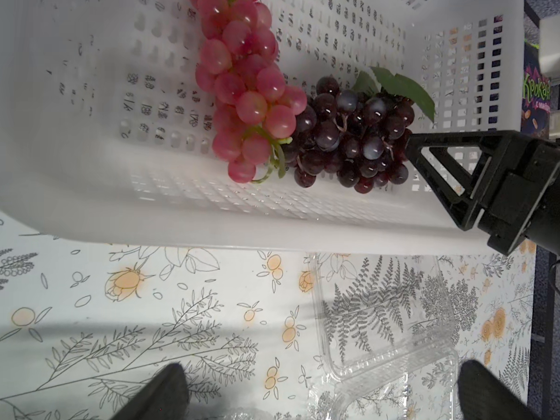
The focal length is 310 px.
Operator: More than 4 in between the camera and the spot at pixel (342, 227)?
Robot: yes
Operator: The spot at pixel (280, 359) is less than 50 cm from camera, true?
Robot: yes
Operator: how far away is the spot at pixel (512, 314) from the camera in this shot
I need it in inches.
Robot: Approximately 19.6 in.
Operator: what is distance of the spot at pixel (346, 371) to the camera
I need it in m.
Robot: 0.310 m from the camera.
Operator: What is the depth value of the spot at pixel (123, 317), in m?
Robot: Somewhere near 0.213 m.
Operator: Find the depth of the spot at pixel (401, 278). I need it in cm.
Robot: Its depth is about 34.7 cm.
